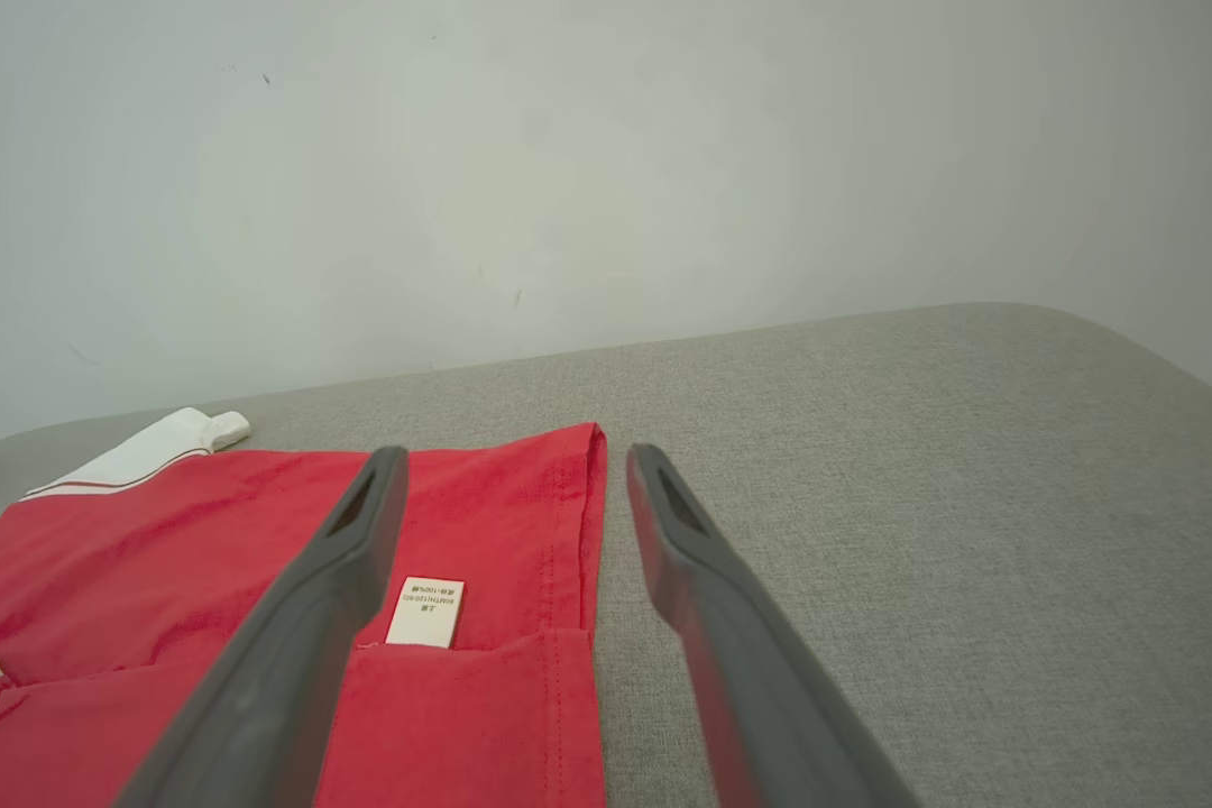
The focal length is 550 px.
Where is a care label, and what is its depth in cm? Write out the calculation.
Pixel: (428, 607)
Edges: (418, 643), (432, 580)
Size in pixels = sqrt((432 - 418)**2 + (643 - 580)**2) = 65 px
Physical size ~ 2.6 cm
Depth = focal length * physical size / size in pixels = 550 * 2.6 / 65 = 22.0 cm
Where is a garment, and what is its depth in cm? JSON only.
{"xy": [99, 593], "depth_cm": 28.2}
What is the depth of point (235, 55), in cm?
48.7
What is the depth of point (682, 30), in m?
0.447
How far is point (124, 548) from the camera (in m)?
0.305
